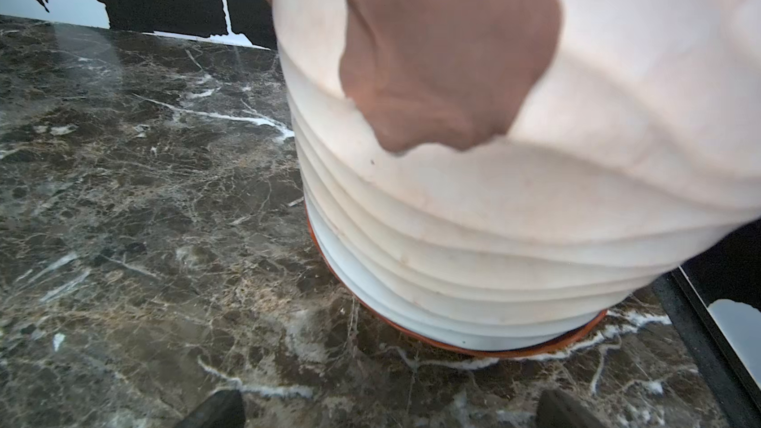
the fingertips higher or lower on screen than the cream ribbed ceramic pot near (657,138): lower
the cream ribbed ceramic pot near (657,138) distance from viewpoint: 5.8 cm
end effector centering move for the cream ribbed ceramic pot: right by 5.1 cm and up by 7.7 cm
